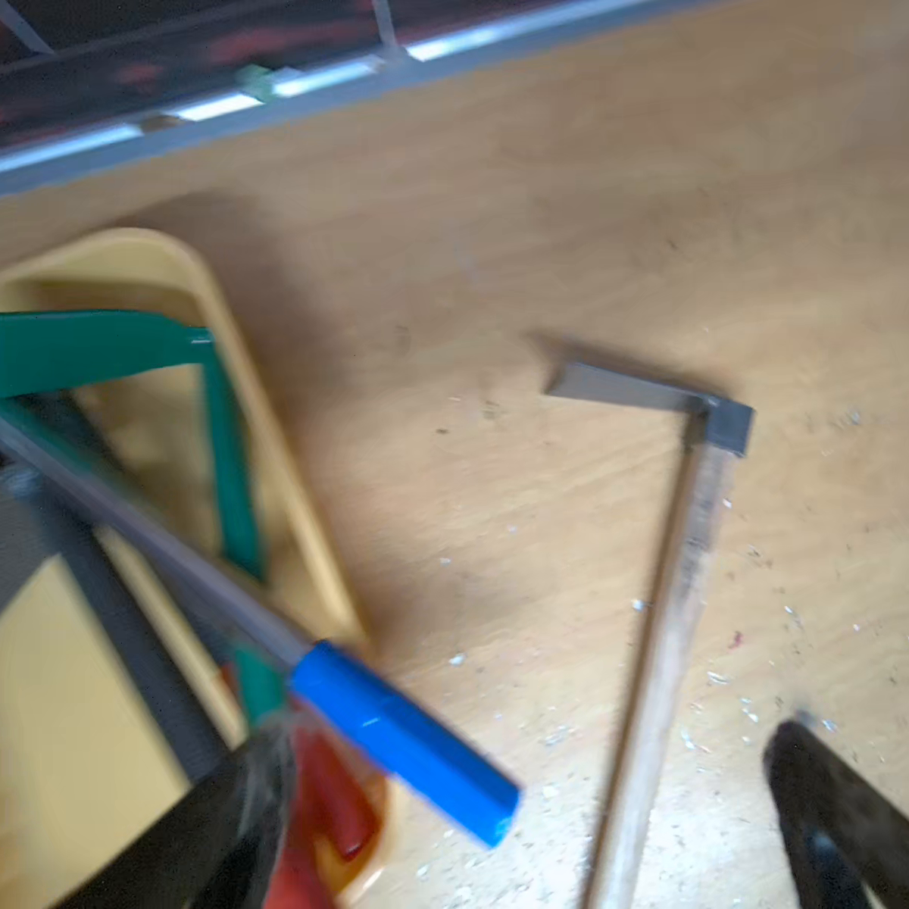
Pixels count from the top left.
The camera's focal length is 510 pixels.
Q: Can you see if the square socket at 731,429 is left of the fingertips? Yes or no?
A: No
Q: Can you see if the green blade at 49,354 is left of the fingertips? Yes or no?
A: Yes
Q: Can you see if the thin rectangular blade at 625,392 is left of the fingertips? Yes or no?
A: No
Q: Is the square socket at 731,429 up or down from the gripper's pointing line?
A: Down
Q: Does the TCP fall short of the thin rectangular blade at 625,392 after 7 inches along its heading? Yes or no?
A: Yes
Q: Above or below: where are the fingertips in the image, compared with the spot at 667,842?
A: Above
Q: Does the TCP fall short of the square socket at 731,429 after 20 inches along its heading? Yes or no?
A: No
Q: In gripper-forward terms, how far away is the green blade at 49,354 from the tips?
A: 8.1 inches
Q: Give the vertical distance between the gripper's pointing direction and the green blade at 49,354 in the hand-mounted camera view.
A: Up: 0.4 inches
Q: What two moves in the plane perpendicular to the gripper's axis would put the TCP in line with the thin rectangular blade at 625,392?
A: Right: 2.8 inches, then down: 1.1 inches
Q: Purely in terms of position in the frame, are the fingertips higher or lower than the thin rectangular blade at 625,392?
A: Lower
